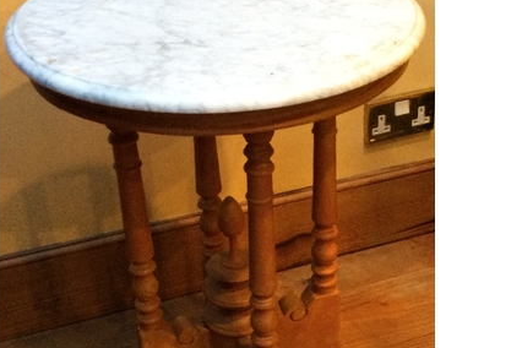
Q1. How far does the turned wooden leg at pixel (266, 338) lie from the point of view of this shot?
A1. Roughly 1.623 m from the viewpoint.

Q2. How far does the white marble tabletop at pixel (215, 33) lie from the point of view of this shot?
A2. Roughly 1.424 m from the viewpoint.

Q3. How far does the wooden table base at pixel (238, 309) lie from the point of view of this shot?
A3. Roughly 1.715 m from the viewpoint.

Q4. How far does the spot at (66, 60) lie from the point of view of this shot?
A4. Roughly 1.382 m from the viewpoint.

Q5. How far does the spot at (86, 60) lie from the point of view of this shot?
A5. Roughly 1.380 m from the viewpoint.

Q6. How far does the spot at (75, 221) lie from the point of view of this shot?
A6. Roughly 2.001 m from the viewpoint.

